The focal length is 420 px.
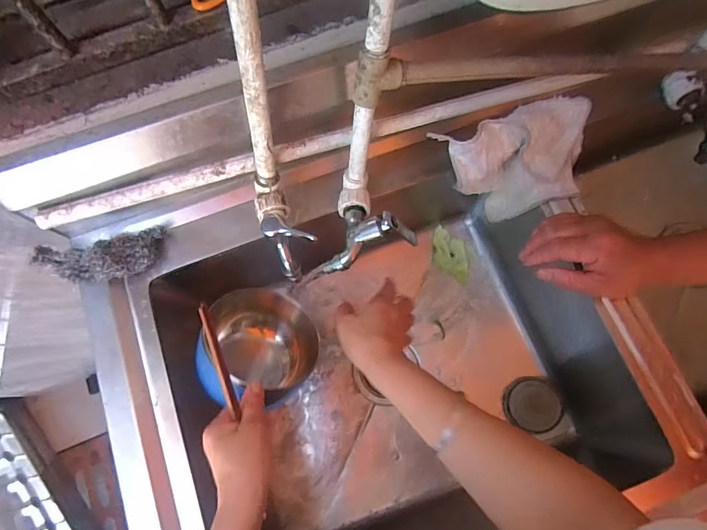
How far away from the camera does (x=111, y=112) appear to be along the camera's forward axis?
45.9 cm

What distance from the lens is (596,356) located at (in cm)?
55.9

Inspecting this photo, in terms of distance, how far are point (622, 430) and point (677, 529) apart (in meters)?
0.351

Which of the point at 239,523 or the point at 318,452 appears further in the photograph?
the point at 318,452

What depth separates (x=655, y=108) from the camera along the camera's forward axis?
24.09 inches

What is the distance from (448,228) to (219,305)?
425 millimetres

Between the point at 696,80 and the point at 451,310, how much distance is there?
455 mm

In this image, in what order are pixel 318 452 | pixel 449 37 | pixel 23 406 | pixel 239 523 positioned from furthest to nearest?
pixel 23 406 > pixel 318 452 > pixel 449 37 > pixel 239 523

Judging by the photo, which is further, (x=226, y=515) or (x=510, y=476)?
(x=226, y=515)

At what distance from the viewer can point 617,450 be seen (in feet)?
1.964

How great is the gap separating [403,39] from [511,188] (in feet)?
0.796

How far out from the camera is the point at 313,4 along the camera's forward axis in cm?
48.4

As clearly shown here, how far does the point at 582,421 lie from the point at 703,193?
433 millimetres

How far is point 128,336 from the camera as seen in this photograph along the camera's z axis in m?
0.497

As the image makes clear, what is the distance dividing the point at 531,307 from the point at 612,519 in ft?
1.397

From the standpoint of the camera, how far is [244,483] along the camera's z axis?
0.382 meters

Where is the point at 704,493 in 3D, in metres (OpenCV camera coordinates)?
(0.379, 0.246, 0.449)

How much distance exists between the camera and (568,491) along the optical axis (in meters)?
0.294

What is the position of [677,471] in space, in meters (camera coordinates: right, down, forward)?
(0.354, 0.226, 0.455)

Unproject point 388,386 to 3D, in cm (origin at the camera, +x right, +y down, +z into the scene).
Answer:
(3.5, 12.0, 41.0)

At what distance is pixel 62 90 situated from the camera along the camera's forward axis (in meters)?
0.455

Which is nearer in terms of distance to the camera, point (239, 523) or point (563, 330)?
point (239, 523)

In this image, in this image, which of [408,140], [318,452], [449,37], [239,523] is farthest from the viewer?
[318,452]
